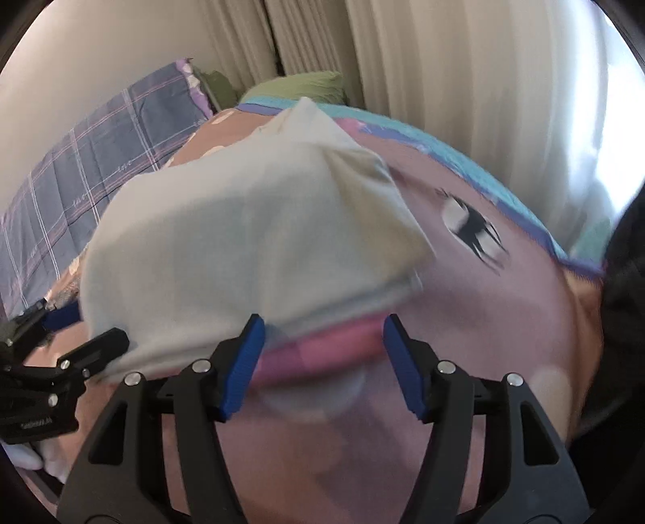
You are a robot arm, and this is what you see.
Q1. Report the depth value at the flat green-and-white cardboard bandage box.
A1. no flat green-and-white cardboard bandage box in view

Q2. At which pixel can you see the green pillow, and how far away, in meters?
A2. column 298, row 87, 0.54m

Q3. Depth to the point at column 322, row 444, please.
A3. 0.10m

